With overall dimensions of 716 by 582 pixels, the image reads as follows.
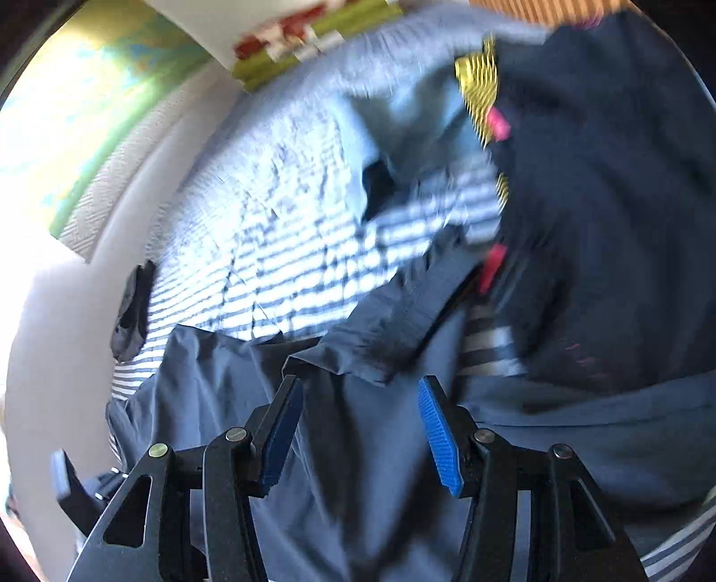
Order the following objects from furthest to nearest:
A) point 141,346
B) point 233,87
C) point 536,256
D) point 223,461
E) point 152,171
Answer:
point 233,87
point 152,171
point 141,346
point 536,256
point 223,461

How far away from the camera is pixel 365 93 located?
0.38m

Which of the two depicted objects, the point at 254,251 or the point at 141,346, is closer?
the point at 254,251

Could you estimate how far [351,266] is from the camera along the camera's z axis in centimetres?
24.8

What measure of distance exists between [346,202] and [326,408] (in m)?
0.20

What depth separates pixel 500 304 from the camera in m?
0.16

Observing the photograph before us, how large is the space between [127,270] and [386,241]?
0.97m

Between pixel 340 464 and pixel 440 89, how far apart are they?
0.40 metres

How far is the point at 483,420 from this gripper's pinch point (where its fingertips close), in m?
0.08

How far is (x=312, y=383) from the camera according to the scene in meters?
0.20

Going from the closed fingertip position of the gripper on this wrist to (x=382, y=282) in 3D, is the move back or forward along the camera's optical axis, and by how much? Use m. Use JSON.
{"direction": "forward", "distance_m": 0.095}

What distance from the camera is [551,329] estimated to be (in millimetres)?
138

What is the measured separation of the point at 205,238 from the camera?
46.7 cm

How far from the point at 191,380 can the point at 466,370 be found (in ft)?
1.06

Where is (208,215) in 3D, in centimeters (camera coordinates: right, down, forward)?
(-31.7, -19.8, 51.7)

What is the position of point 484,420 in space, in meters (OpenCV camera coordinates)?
(0.073, 0.064, 0.136)

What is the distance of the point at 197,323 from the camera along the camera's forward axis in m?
0.37

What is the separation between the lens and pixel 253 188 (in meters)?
0.44

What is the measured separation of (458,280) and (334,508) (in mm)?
177

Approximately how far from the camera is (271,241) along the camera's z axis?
329 mm

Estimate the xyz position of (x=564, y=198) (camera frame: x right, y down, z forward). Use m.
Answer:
(0.148, -0.076, 0.144)

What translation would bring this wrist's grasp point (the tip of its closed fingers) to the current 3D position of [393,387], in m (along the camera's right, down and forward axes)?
(0.024, 0.017, 0.049)

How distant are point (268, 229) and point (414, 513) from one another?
0.35 meters

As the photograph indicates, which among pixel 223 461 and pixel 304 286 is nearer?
pixel 223 461

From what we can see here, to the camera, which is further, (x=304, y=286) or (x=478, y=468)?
(x=304, y=286)

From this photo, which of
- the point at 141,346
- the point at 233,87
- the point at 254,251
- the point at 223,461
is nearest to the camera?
the point at 223,461

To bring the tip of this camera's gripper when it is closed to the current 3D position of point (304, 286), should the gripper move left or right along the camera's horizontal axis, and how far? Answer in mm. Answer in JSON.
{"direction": "left", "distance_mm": 52}
